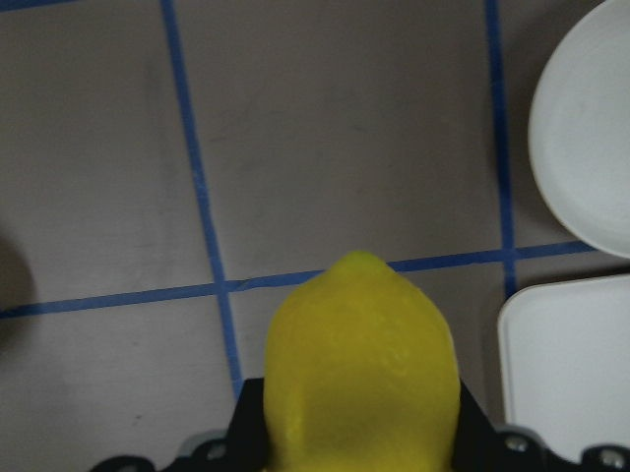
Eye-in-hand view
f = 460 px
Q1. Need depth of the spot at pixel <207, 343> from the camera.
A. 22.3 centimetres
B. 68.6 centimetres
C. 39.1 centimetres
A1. C. 39.1 centimetres

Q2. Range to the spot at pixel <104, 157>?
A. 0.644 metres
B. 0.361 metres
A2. B. 0.361 metres

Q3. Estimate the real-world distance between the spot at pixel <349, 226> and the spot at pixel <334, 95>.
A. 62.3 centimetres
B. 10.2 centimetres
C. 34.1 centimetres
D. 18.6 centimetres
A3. B. 10.2 centimetres

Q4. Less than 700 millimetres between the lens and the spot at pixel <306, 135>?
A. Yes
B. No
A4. A. Yes

